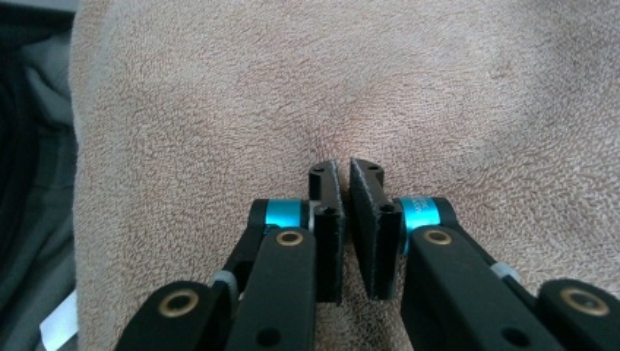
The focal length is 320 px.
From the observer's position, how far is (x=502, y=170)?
0.389 ft

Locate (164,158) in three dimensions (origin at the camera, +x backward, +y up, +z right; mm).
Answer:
(-133, 7, -61)

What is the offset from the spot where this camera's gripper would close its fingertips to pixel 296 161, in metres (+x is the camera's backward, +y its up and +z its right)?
(-0.020, 0.012, -0.014)

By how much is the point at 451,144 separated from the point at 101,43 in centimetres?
19.4

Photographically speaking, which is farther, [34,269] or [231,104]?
[34,269]

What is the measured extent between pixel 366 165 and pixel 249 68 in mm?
92

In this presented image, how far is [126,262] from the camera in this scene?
0.111 m

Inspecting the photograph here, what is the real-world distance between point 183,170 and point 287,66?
0.240 feet

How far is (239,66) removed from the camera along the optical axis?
0.529ft

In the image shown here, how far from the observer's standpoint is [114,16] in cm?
18.5

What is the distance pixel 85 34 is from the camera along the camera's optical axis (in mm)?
190

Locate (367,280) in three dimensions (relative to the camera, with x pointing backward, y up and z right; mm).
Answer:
(-84, -28, 15)

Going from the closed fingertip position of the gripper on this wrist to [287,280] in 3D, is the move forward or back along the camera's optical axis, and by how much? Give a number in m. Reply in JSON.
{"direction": "back", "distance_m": 0.054}

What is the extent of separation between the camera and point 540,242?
103mm

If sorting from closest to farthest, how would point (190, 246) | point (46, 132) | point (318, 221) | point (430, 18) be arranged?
1. point (318, 221)
2. point (190, 246)
3. point (430, 18)
4. point (46, 132)

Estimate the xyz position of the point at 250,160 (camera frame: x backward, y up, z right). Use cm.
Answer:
(-13.3, 0.6, -2.4)

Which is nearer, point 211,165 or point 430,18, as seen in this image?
point 211,165

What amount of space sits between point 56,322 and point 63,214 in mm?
78

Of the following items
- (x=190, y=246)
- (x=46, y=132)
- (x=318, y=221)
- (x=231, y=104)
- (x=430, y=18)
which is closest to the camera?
(x=318, y=221)

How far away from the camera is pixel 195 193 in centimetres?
12.3

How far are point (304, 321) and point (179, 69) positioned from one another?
0.492 ft

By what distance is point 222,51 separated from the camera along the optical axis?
0.165 metres

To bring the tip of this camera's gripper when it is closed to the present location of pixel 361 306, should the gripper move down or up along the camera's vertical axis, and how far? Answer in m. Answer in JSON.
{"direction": "down", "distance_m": 0.033}

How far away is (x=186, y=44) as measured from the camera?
16.7cm

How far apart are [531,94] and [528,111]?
0.042 feet

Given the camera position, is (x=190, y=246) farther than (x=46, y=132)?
No

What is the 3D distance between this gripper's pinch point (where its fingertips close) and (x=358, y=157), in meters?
0.023
